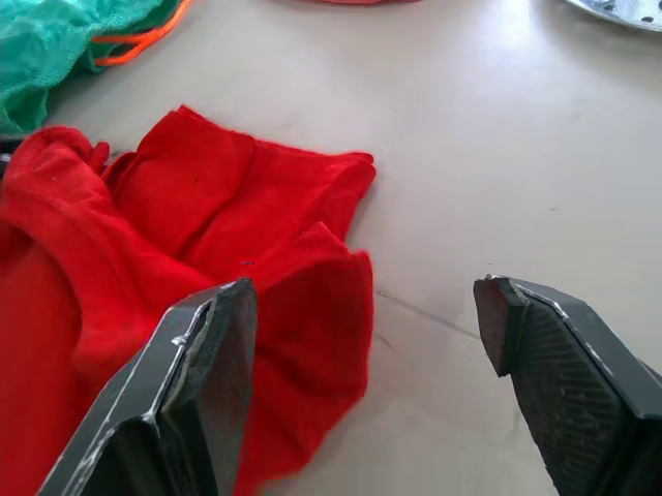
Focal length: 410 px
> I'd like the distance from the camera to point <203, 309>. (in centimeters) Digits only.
7.5
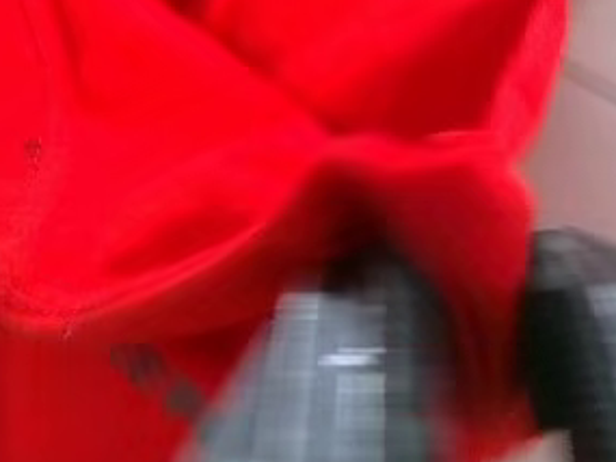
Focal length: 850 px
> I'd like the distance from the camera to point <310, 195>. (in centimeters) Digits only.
8.0
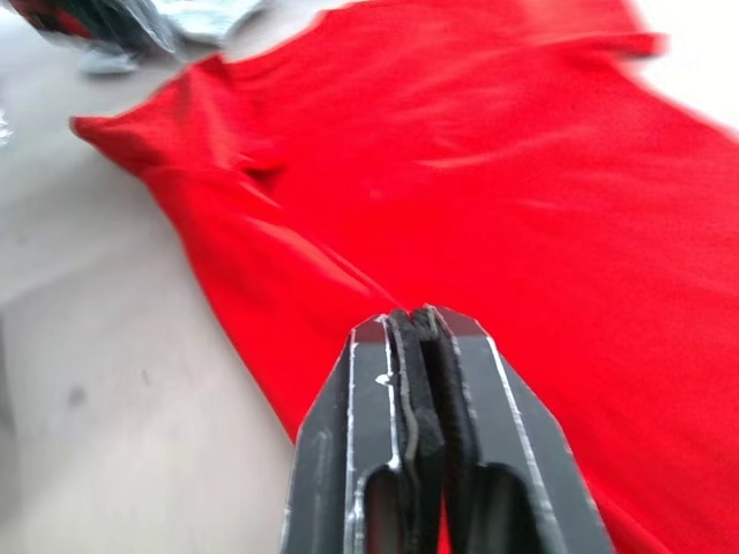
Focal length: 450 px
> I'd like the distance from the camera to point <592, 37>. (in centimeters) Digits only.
26.0
